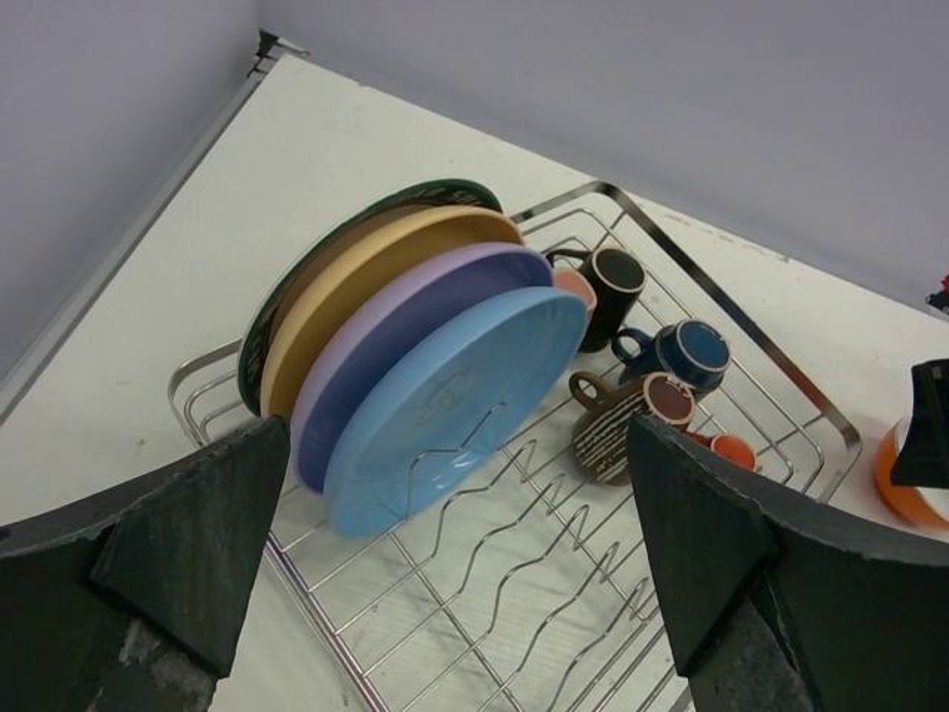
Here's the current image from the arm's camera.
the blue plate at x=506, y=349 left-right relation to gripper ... Right.
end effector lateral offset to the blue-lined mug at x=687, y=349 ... Right: 16.7 cm.
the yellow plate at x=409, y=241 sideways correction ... Left: 2.7 cm.
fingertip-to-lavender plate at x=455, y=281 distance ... 15.5 cm.
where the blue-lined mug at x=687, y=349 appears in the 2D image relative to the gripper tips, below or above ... Above.
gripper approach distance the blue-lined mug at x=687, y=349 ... 22.2 cm.
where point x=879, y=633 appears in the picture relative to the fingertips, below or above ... Below.
